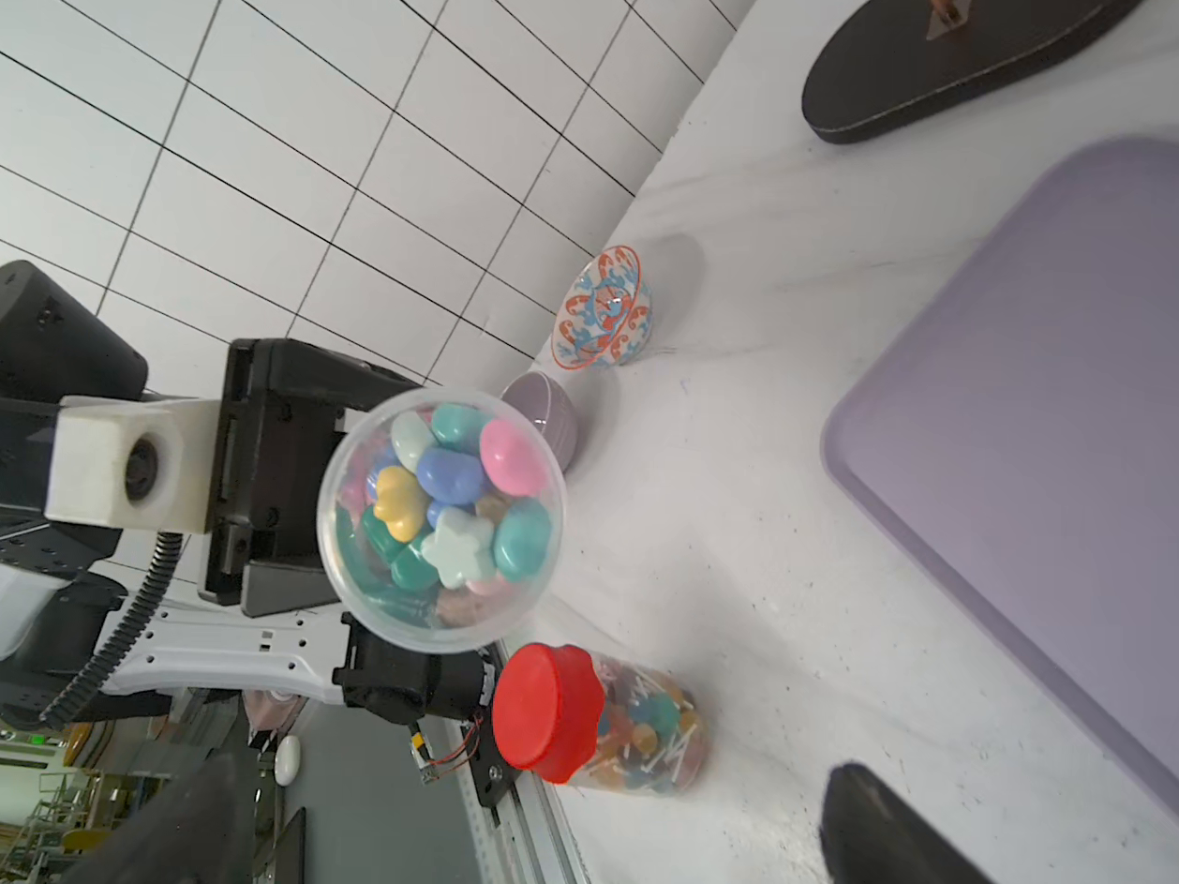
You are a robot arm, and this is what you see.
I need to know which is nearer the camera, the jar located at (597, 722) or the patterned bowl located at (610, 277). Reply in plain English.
Of the jar located at (597, 722) and the patterned bowl located at (610, 277), the shallower in depth is the jar.
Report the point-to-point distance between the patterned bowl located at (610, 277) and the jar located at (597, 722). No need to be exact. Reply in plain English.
The patterned bowl located at (610, 277) and the jar located at (597, 722) sit about 41 centimetres from each other.
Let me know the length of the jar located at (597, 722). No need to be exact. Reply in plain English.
A ruler laid along the jar located at (597, 722) would read about 14 centimetres.
